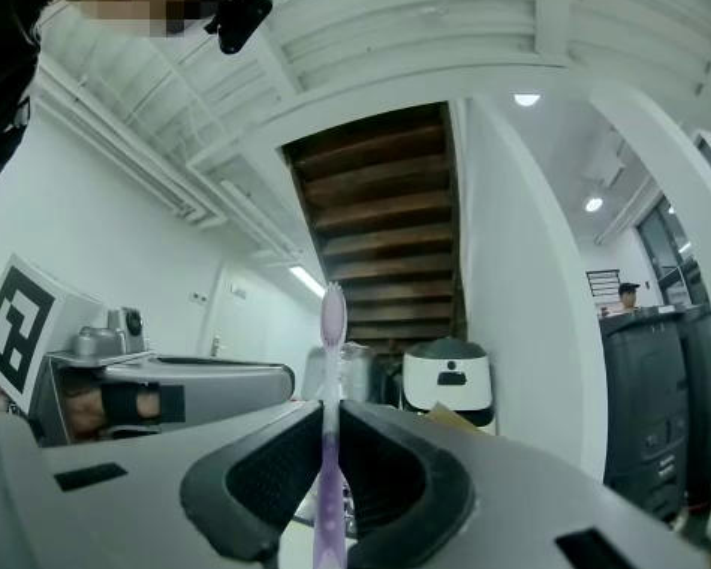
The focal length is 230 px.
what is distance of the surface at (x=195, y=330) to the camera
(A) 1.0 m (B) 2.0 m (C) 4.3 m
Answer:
B
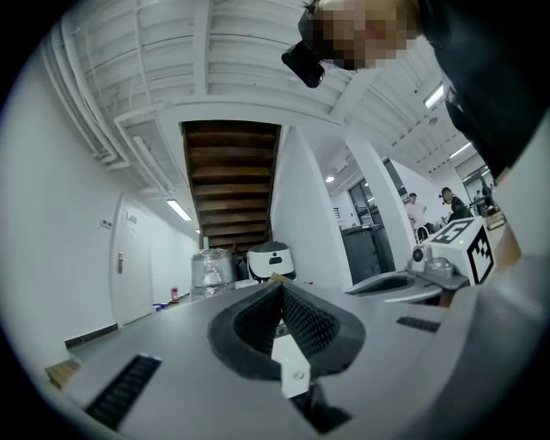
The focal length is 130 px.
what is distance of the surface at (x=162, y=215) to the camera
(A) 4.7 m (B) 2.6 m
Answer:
B
